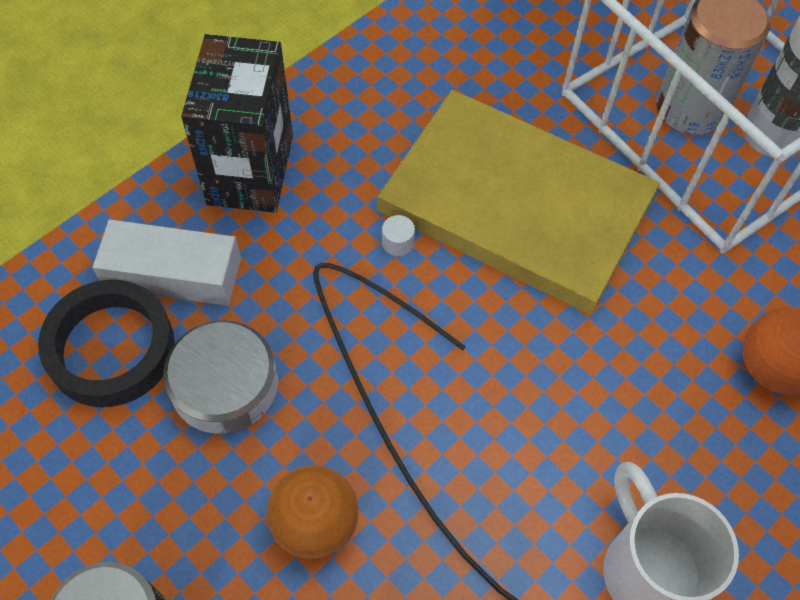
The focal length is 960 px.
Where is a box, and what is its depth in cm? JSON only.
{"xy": [170, 261], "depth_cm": 77.3}
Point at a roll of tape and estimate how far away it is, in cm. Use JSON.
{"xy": [86, 306], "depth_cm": 77.8}
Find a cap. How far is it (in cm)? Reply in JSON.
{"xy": [398, 235], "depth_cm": 80.6}
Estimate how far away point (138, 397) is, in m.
0.755
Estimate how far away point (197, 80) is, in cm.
74.9
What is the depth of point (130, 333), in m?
0.782
